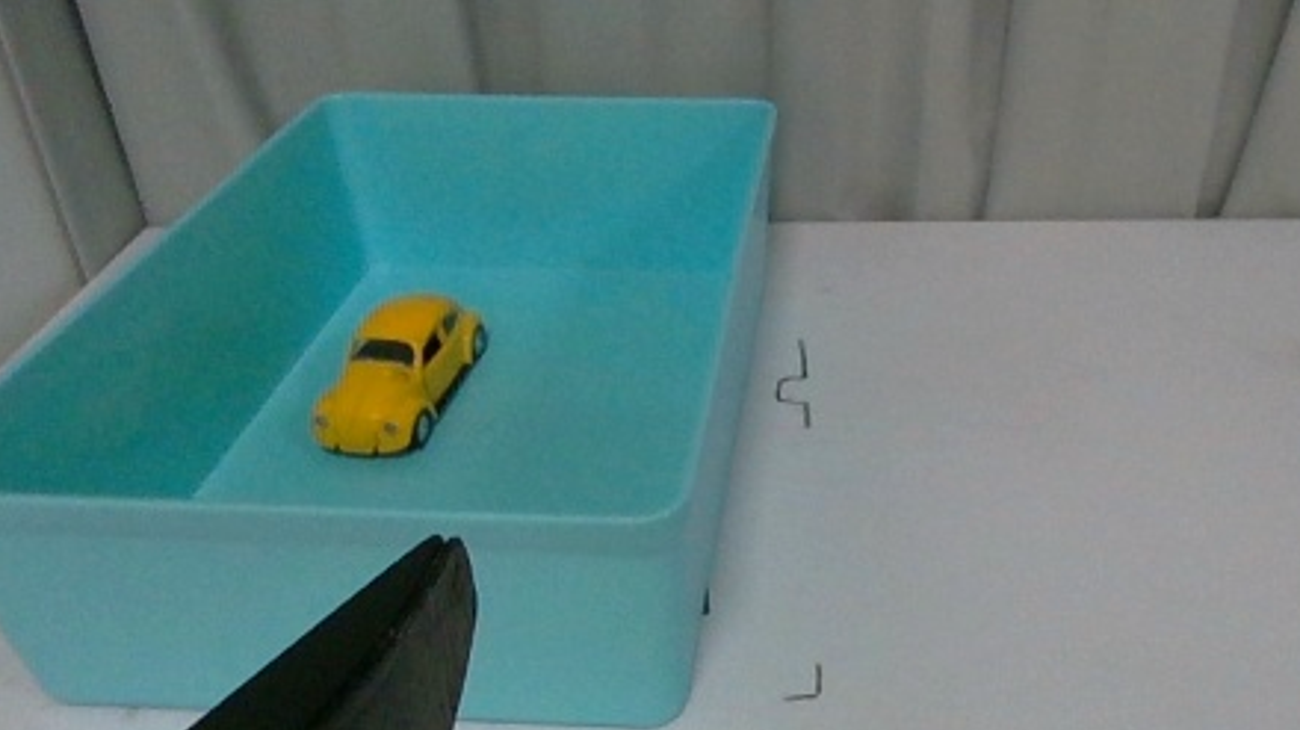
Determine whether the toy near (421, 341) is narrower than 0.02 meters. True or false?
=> False.
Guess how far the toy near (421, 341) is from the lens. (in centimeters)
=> 51.8
